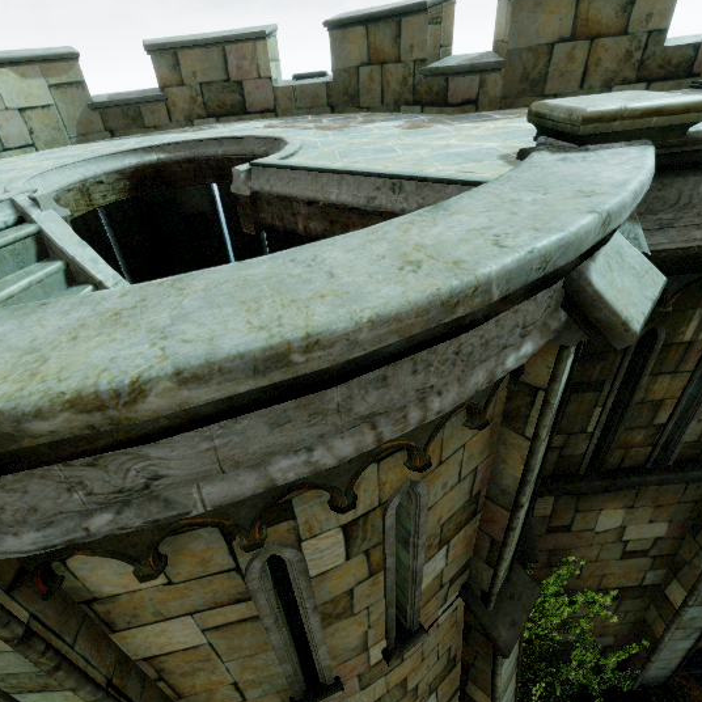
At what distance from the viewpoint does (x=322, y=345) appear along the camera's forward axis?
145cm

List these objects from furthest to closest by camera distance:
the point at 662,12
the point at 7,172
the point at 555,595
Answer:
1. the point at 555,595
2. the point at 662,12
3. the point at 7,172

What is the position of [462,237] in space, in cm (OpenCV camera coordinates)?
(52, -53, 204)

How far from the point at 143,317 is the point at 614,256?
2.83 meters

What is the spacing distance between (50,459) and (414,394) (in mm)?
1525

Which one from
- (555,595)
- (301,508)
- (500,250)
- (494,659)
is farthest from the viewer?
(555,595)

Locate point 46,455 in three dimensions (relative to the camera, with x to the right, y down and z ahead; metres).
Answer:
(-1.04, 0.36, 1.36)

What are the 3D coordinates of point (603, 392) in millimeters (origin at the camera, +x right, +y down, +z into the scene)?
(3143, 530, 5412)

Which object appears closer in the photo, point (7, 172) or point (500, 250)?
point (500, 250)

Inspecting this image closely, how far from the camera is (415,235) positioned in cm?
211

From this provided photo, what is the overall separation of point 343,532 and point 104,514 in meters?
1.59

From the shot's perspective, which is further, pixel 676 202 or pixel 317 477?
pixel 676 202

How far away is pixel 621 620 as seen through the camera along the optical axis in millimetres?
8322

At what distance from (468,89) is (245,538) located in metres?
7.04

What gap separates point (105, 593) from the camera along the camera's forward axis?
238 centimetres

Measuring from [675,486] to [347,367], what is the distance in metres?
7.24

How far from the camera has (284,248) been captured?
34.8ft

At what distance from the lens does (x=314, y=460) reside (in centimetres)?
189

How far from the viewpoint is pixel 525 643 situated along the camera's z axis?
27.9 ft

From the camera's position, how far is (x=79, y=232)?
28.5ft

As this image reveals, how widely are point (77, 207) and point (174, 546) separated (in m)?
5.67

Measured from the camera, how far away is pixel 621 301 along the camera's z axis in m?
2.59

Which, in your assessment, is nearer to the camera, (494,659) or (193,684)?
(193,684)
